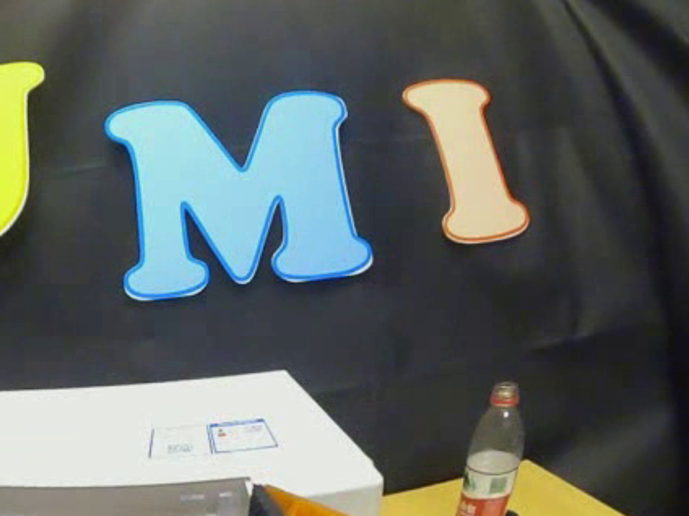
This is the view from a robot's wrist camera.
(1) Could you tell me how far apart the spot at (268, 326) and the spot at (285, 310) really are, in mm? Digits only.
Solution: 33
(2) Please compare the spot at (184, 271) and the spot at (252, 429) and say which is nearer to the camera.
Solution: spot at (252, 429)
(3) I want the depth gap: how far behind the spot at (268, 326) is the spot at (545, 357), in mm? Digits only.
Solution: 133
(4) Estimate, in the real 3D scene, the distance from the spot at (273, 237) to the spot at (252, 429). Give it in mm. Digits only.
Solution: 371
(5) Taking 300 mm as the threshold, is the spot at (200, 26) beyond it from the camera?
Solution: Yes
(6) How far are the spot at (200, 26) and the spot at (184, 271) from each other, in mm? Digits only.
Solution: 424
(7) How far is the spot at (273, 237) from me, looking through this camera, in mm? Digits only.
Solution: 698
